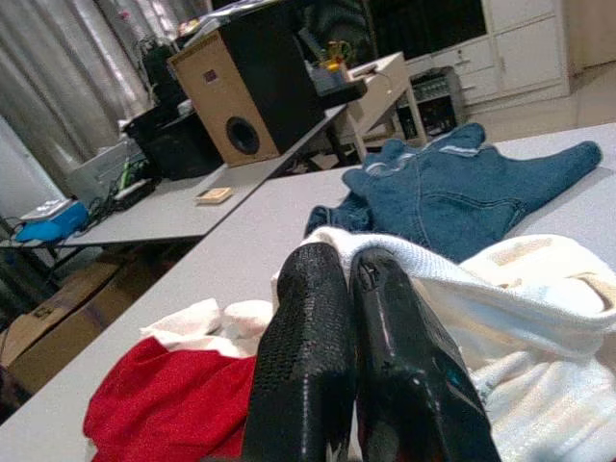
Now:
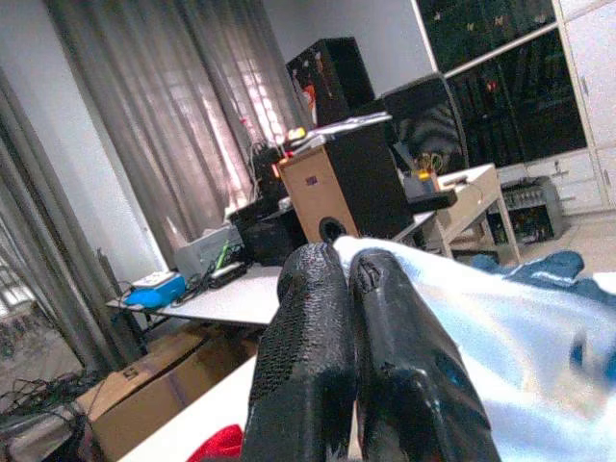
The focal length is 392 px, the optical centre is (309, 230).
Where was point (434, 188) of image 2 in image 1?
[344, 79]
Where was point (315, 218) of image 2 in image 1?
[220, 119]
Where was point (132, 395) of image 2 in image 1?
[47, 333]
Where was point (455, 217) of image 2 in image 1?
[366, 109]
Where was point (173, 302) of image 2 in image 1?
[76, 231]
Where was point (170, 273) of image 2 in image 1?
[66, 201]
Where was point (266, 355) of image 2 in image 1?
on the gripper
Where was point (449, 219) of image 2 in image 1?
[360, 112]
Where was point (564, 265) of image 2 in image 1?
[470, 138]
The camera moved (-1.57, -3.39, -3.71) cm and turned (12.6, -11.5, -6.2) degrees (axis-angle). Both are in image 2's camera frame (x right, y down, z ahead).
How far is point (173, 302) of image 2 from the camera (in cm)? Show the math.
Match in image 1: (76, 231)
Lens distortion: small
Corrected for the turn = (76, 231) rotated by (-12.6, 11.5, 6.2) degrees = (166, 295)
Disparity in x = 166 - 173 = -7 px, too small to triangulate
Depth by eye ≈ 146.3 cm
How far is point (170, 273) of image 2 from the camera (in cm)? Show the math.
Match in image 1: (66, 201)
Lens distortion: small
Corrected for the turn = (66, 201) rotated by (-12.6, 11.5, 6.2) degrees = (163, 267)
Disparity in x = 163 - 170 = -7 px, too small to triangulate
Depth by eye ≈ 151.5 cm
